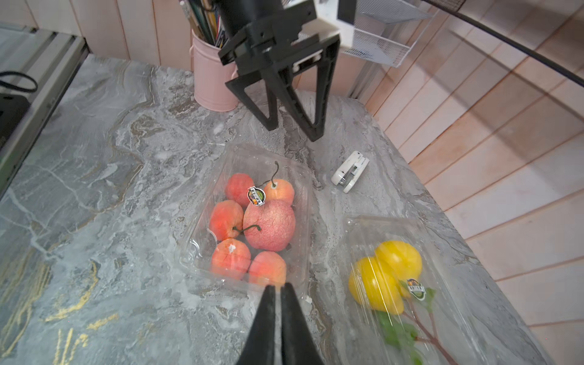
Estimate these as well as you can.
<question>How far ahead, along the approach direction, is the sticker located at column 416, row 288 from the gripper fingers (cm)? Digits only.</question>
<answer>9.5</answer>
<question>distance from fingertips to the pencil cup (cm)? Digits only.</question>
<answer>37.8</answer>
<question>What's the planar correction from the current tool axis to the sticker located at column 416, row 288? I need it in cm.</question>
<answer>right by 15.4 / down by 11.8</answer>
